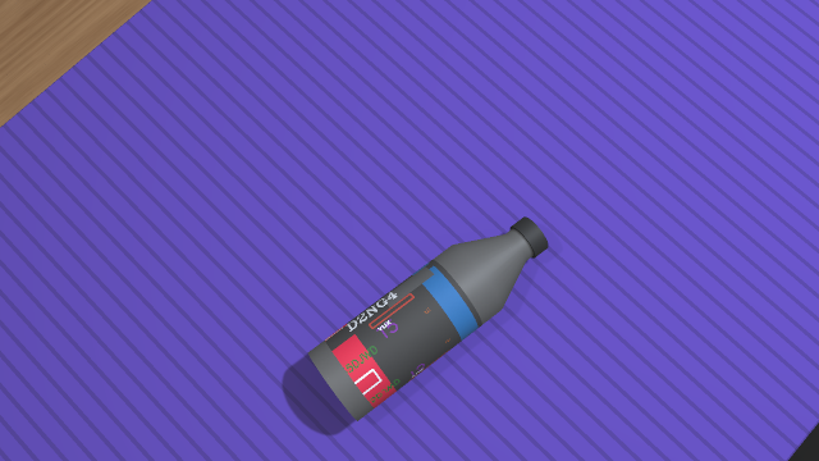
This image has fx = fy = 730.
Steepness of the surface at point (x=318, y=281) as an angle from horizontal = 0 degrees
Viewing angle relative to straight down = 14 degrees
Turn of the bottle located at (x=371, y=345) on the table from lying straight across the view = 37 degrees
